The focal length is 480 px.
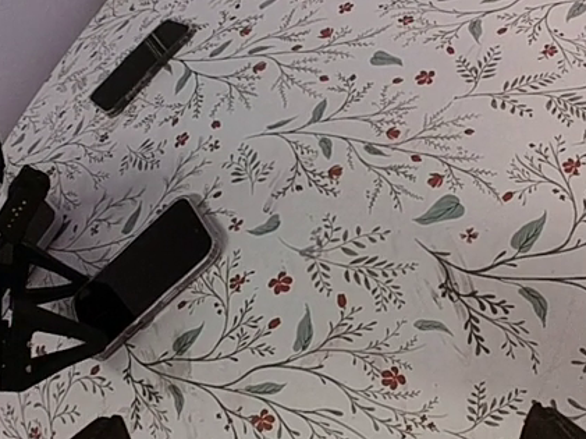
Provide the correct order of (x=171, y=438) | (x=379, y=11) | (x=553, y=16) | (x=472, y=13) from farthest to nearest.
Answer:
(x=379, y=11) > (x=472, y=13) > (x=553, y=16) > (x=171, y=438)

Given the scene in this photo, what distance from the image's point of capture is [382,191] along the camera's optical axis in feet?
1.089

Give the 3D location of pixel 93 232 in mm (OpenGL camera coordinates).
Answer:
(-197, -13, -443)

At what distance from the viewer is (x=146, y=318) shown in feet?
1.186

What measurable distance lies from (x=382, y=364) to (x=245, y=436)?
10.1 centimetres

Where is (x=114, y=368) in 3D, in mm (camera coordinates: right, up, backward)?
(-145, -121, -354)

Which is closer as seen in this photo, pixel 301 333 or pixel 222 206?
pixel 301 333

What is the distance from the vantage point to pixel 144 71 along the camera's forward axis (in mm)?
530

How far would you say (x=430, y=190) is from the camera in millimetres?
316

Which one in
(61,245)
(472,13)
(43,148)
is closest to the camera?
(472,13)

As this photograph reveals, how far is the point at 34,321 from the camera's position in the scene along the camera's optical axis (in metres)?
0.282

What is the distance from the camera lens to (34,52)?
71.5 cm

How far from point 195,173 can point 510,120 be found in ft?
0.879

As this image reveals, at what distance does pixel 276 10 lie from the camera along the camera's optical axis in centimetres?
49.5

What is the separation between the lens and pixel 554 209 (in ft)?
0.892

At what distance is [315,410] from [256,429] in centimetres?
4.2

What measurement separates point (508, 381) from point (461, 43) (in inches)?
10.78

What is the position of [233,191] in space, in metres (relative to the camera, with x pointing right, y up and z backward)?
(-0.049, 0.023, -0.390)

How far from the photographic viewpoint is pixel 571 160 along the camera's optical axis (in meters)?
0.280

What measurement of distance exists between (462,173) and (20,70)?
2.433 feet

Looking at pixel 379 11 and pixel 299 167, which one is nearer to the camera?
pixel 299 167

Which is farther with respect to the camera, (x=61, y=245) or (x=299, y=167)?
(x=61, y=245)

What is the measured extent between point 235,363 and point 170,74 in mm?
349
